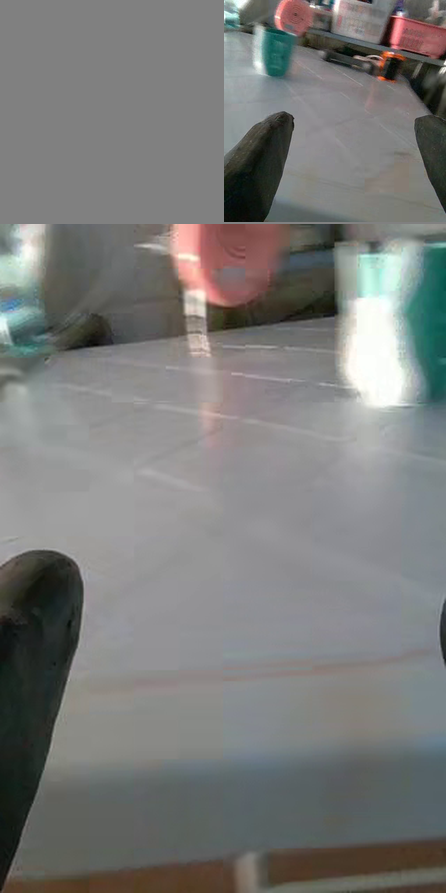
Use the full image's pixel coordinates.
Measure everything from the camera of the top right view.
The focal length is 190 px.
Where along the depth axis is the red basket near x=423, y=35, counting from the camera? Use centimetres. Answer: 76.2 cm
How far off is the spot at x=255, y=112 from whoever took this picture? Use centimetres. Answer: 27.0 cm
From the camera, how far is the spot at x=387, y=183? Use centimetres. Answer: 20.5 cm
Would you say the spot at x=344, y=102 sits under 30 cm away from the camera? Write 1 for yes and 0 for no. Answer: 0
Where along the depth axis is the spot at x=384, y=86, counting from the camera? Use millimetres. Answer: 560 mm
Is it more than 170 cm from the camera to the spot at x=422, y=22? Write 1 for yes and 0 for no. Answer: 0
